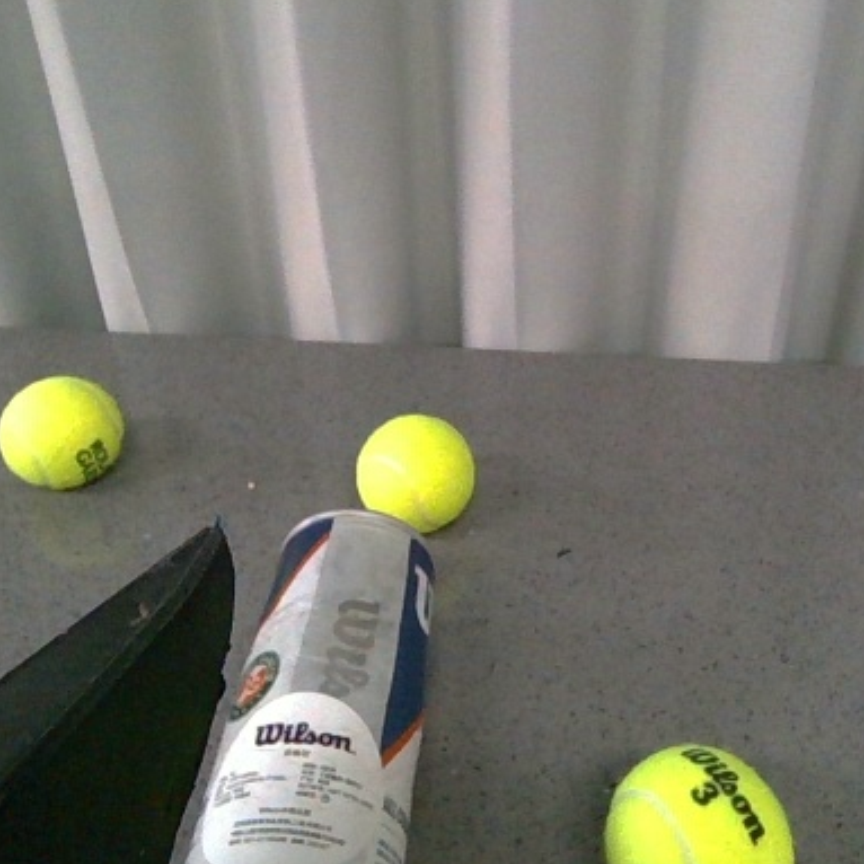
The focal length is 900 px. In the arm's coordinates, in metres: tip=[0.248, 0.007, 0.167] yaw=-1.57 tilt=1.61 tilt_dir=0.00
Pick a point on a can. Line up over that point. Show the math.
Can: at (321, 720)
Spot straight below the gripper: below the picture
Offset right in the picture: about -0.084 m
Offset up in the picture: about 0.144 m
Picture right, in the arm's axes = (cos(yaw), sin(yaw)) = (cos(-1.57), sin(-1.57)) = (0.001, -1.000)
Picture up, in the arm's axes = (-sin(yaw), cos(yaw)) = (1.000, 0.001)
Move = offset right * picture right + offset up * picture up = -0.084 * (0.001, -1.000) + 0.144 * (1.000, 0.001) = (0.144, 0.084) m
Target = tip + move = (0.248, 0.007) + (0.144, 0.084) = (0.392, 0.091) m
Length of the move = sqrt(0.144^2 + 0.084^2) = 0.167 m
Lined up to begin with (within 0.02 m)? 0.167 >= 0.02, so no
